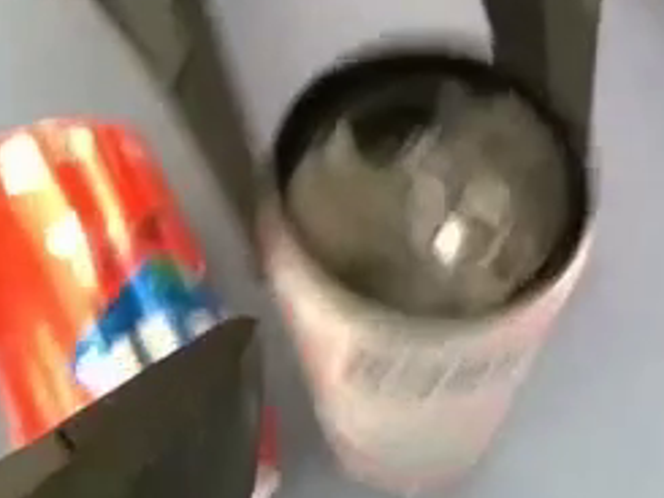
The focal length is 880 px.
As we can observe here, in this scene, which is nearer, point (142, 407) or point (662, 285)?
point (142, 407)

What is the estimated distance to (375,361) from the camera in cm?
14.4

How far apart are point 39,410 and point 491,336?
0.473ft

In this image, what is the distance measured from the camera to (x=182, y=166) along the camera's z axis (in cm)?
33.5

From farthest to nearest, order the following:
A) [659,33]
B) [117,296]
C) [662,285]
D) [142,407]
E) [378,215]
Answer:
[659,33]
[662,285]
[117,296]
[378,215]
[142,407]

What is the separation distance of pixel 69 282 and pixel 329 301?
128 millimetres

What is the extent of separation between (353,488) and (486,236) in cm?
15.9

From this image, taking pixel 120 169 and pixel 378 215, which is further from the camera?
pixel 120 169

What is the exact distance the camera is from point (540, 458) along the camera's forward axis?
269mm

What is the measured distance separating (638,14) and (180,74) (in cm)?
24.9

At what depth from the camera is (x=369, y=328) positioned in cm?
13.5

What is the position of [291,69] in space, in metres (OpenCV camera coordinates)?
(-0.014, -0.070, 0.347)

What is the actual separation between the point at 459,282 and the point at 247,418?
0.047 m

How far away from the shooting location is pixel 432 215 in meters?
0.136

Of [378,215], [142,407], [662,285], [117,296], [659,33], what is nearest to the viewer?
[142,407]

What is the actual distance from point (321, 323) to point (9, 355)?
133 mm

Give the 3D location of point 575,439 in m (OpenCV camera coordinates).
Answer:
(0.077, 0.060, 0.270)

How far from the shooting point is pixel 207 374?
0.090 metres

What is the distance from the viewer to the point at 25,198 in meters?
0.256

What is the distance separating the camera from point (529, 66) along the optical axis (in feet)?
0.541

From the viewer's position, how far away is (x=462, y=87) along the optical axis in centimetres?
14.0

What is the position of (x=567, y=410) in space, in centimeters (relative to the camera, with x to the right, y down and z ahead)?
(7.6, 5.2, 27.5)

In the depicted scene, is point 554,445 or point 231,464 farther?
point 554,445
